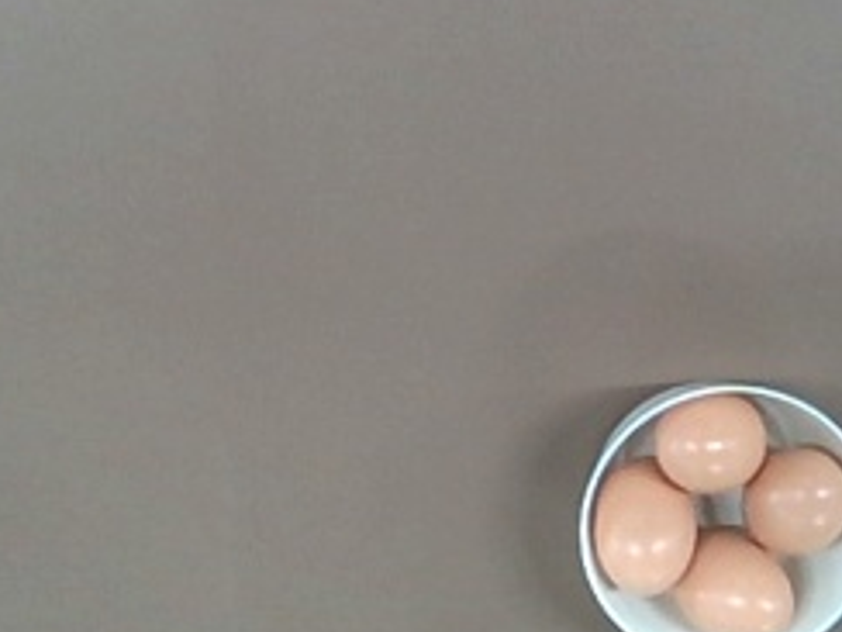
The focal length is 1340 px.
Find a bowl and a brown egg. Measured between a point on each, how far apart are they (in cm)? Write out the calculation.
Bowl: at (829, 578), depth: about 53.3 cm
Brown egg: at (736, 595), depth: about 51.9 cm
Gap in the image plane: about 4.1 cm
Depth gap = 53.3 - 51.9 = 1.4 cm
Distance = sqrt(gap in the image plane^2 + depth gap^2) = sqrt(4.1^2 + 1.4^2) = 4.3 cm
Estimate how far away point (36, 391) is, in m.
0.568
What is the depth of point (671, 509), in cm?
52.5
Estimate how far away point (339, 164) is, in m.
0.552
